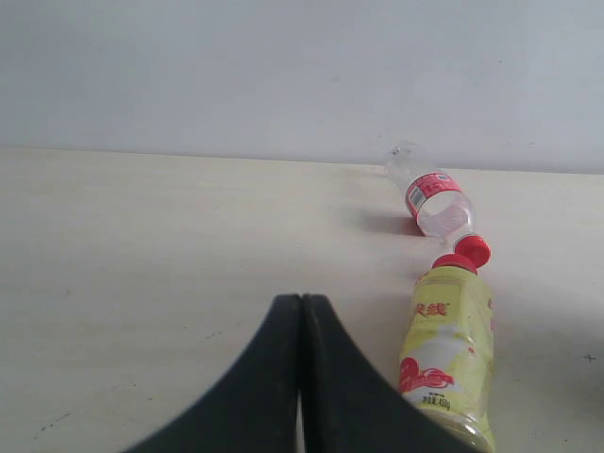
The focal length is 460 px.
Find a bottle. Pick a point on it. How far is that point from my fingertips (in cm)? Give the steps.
Where the fingertips would meet: pixel (306, 329), depth ≈ 12.0 cm
Bottle: pixel (447, 346), depth ≈ 31.1 cm
Forward = object depth - fingertip depth = 31.1 - 12.0 = 19.1 cm
Right of the fingertips ≈ 9.6 cm
Down from the fingertips ≈ 6.2 cm
Straight-line distance = √(forward² + right² + down²) = √(19.1² + 9.6² + 6.2²) = 22.3 cm
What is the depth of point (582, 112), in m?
0.724
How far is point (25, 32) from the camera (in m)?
0.569
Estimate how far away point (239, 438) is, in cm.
6.0
